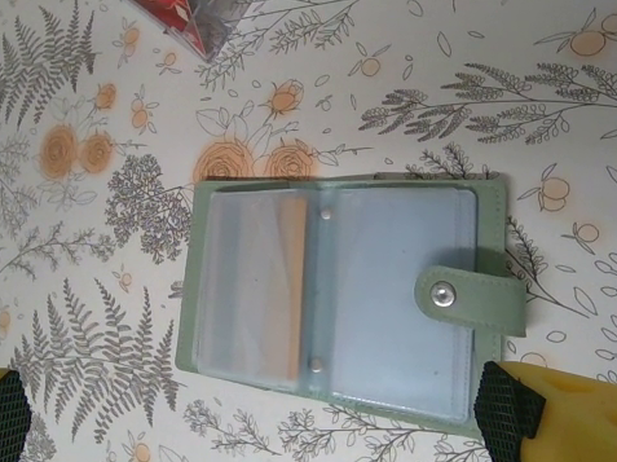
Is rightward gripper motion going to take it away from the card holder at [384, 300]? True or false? false
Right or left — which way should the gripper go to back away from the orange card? left
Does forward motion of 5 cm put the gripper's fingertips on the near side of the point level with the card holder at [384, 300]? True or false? true
